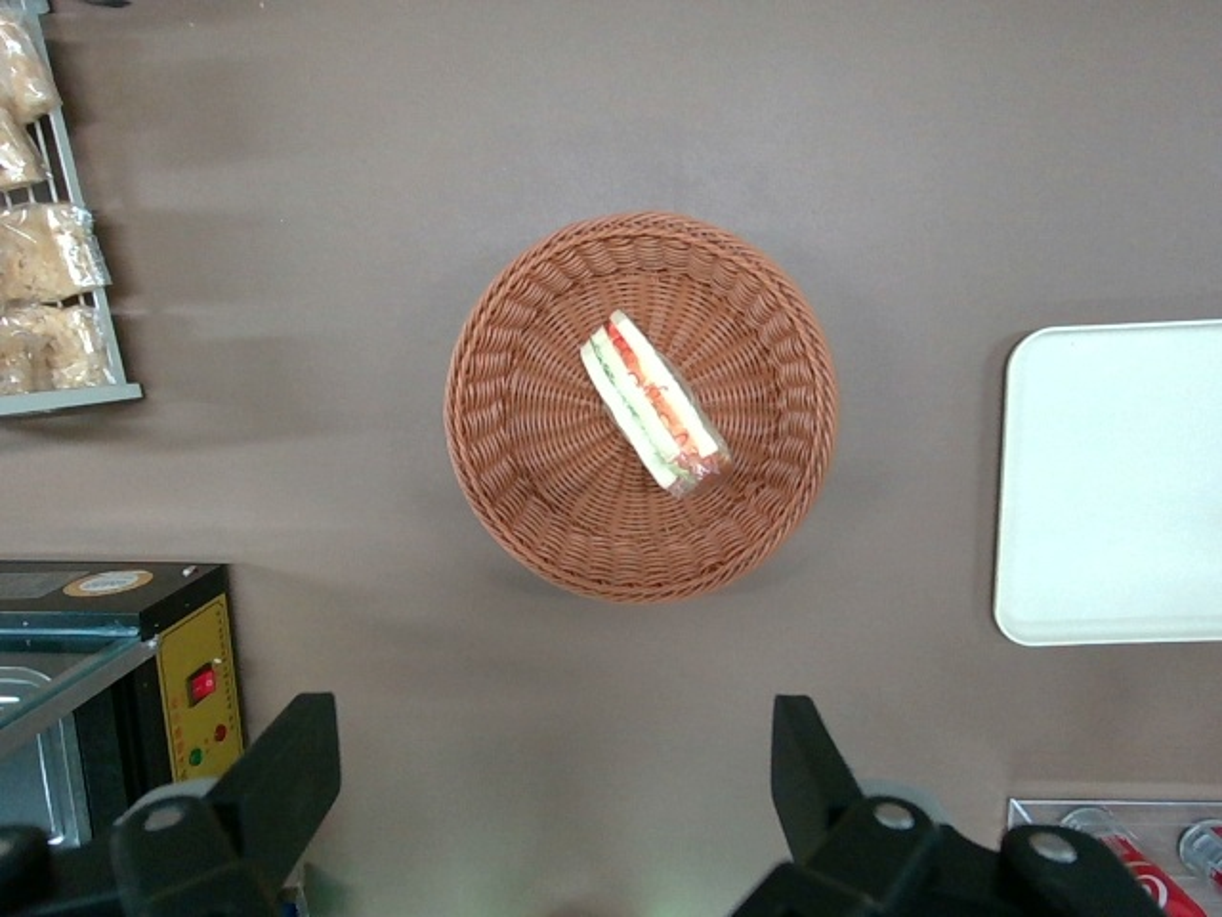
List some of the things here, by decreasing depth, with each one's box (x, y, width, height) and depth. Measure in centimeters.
1. brown wicker basket: [445, 212, 391, 390], 60.8 cm
2. white tray: [995, 321, 227, 325], 60.7 cm
3. packaged bread: [0, 304, 115, 86], 58.2 cm
4. gray metal rack: [0, 0, 143, 416], 58.0 cm
5. packaged bread: [0, 323, 50, 72], 56.9 cm
6. packaged bread: [0, 203, 109, 101], 56.7 cm
7. black and yellow oven: [0, 562, 244, 284], 51.9 cm
8. wrapped sandwich: [580, 311, 151, 186], 51.7 cm

